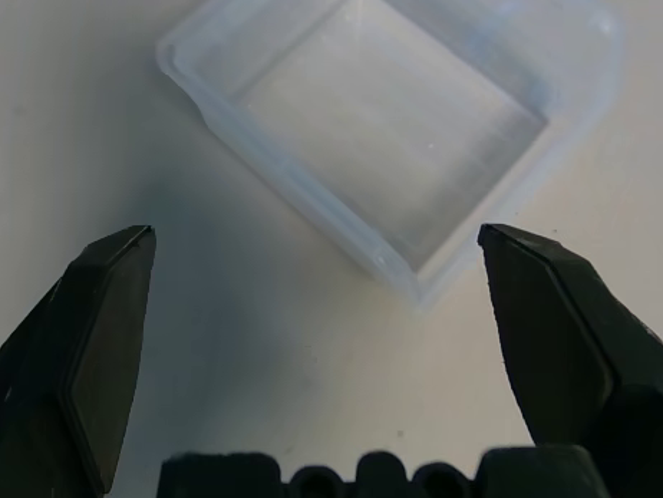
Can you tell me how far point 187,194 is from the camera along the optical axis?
18.7 centimetres

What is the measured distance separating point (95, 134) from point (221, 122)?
4.5 centimetres

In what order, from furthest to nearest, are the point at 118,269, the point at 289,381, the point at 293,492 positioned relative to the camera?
the point at 289,381 → the point at 118,269 → the point at 293,492

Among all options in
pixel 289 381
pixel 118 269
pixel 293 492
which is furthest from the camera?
pixel 289 381

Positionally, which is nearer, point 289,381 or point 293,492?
point 293,492

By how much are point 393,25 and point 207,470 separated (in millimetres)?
187

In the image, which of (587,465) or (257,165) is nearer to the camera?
(587,465)

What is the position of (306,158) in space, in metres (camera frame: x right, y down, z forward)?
(-0.009, -0.031, 0.192)

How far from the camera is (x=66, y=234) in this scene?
0.595 feet

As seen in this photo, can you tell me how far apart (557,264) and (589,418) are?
0.027 m

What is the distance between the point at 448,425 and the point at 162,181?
0.388 ft

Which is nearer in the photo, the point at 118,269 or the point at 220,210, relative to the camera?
the point at 118,269

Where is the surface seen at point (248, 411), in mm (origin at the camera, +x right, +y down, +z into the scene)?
(-25, 48, 169)

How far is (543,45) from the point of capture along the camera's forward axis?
20.7cm

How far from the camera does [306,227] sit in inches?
7.36

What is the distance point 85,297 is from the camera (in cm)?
8.8

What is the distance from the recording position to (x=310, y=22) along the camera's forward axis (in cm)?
20.9

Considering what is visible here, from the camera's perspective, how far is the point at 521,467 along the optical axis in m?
0.065

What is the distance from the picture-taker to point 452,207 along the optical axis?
189 millimetres

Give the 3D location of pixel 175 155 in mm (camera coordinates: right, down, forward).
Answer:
(-54, -32, 191)

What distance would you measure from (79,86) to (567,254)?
0.174m

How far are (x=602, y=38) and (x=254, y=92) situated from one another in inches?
5.02

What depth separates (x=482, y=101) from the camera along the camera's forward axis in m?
0.202
